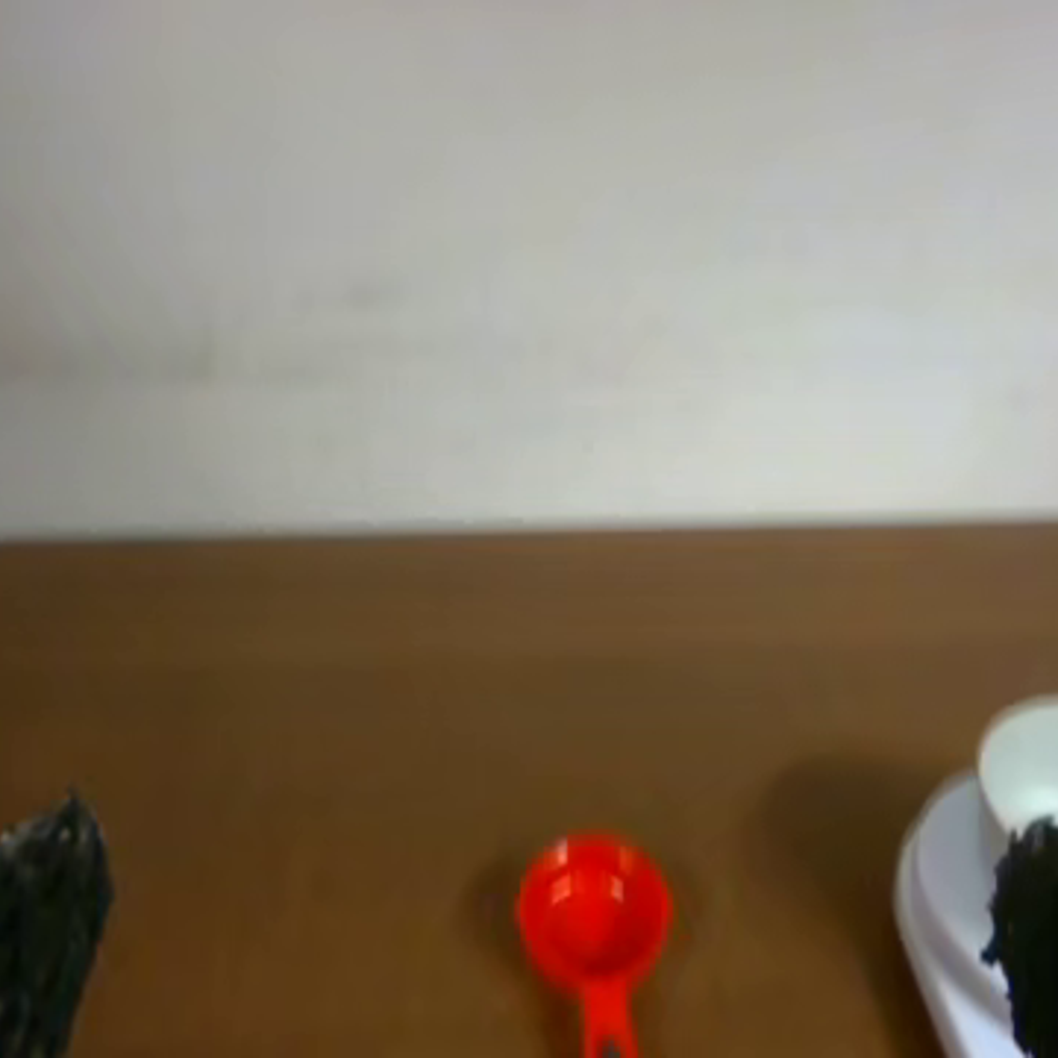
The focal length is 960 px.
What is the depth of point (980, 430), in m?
0.691
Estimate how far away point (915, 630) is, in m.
0.589
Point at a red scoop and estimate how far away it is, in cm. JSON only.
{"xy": [598, 897], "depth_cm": 38.8}
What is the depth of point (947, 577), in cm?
64.6
